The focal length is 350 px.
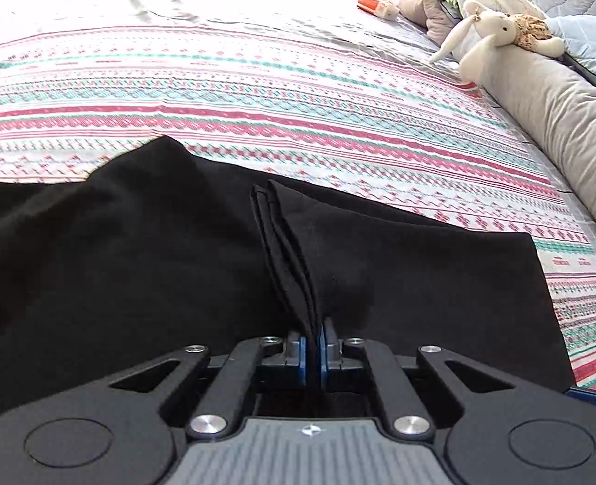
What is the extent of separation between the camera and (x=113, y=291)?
174 millimetres

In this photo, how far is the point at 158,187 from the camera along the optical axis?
223 mm

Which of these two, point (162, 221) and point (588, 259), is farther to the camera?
point (588, 259)

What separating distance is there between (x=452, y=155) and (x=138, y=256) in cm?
38.0

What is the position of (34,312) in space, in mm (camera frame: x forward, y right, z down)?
(147, -147, 38)

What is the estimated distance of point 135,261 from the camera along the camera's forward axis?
0.19 metres

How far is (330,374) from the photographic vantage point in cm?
9.9

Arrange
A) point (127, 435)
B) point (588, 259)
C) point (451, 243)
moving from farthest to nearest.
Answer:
point (588, 259)
point (451, 243)
point (127, 435)

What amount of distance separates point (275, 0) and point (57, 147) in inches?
31.31

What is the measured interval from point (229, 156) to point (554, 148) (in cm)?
58.1

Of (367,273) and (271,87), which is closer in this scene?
(367,273)

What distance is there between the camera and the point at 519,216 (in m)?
0.36

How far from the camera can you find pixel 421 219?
0.894ft

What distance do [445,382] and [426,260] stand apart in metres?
0.17

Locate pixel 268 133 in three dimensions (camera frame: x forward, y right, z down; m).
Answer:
(0.327, -0.030, -0.107)

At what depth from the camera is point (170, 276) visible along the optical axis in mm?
191

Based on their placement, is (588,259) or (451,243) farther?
(588,259)

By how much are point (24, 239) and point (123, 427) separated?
0.18 meters

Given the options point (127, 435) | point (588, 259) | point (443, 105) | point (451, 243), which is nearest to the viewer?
point (127, 435)

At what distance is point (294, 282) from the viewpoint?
176 millimetres

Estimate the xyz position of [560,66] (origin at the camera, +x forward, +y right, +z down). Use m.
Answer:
(0.499, 0.552, -0.378)

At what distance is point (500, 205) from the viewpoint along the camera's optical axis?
359 mm

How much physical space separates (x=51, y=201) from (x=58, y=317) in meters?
0.08
